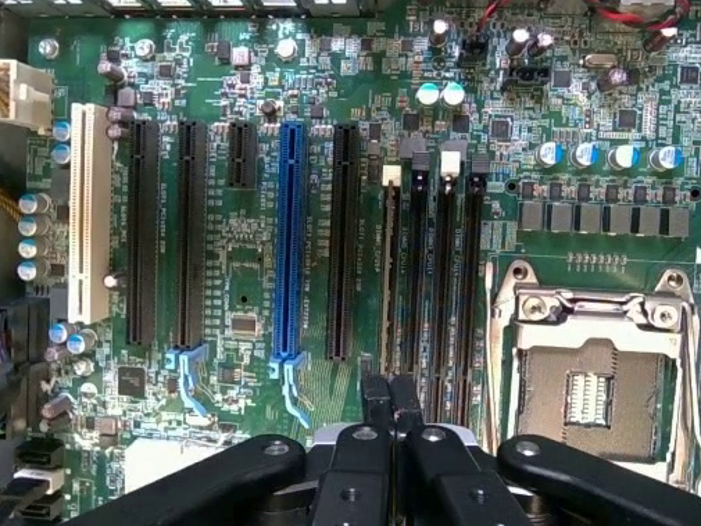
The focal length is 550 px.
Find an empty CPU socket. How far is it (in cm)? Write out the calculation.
Position in the image: (594, 387)
Opposite edges: (512, 363), (685, 375)
Span in pixels = sqrt((685 - 512)^2 + (375 - 363)^2) = 173 px
Actual span: about 6.1 cm
Depth = focal length * actual span / span in pixels = 550 * 6.1 / 173 = 19.4 cm
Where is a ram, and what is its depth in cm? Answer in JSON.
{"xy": [389, 269], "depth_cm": 20.8}
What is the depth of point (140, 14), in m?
0.22
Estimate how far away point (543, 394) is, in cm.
20.5
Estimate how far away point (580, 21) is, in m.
0.20
